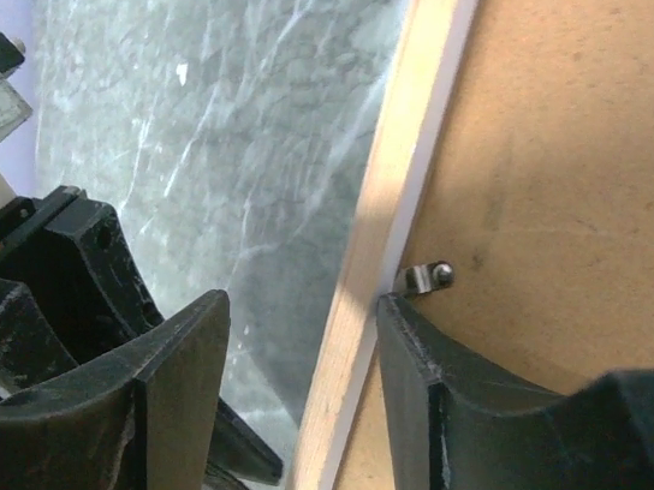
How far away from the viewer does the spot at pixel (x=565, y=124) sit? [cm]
~11.4 cm
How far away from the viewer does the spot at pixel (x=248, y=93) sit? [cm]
~22.2 cm
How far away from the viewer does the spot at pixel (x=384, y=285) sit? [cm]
~14.9 cm
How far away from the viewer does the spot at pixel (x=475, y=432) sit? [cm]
~5.5 cm
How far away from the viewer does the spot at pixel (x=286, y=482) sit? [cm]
~19.8 cm
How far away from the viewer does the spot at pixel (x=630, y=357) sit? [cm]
~10.8 cm
